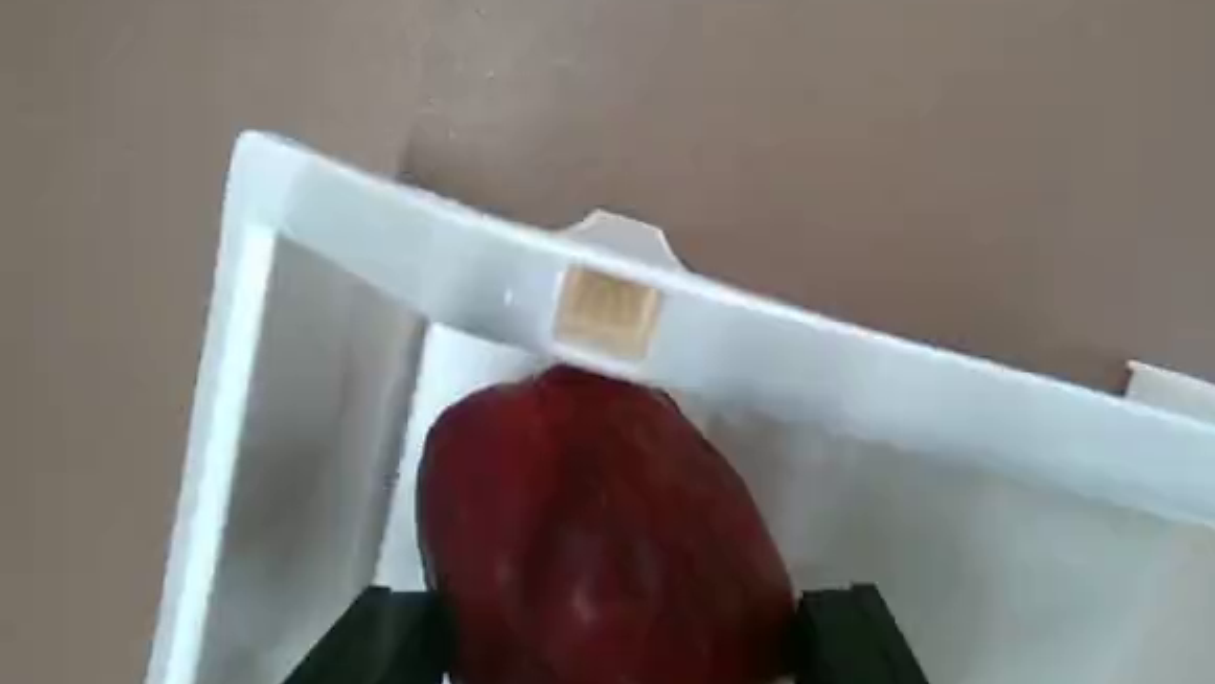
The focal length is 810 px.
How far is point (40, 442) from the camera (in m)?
0.191
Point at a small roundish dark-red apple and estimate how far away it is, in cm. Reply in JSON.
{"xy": [594, 601], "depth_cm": 11.7}
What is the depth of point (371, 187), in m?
0.093
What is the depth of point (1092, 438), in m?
0.085
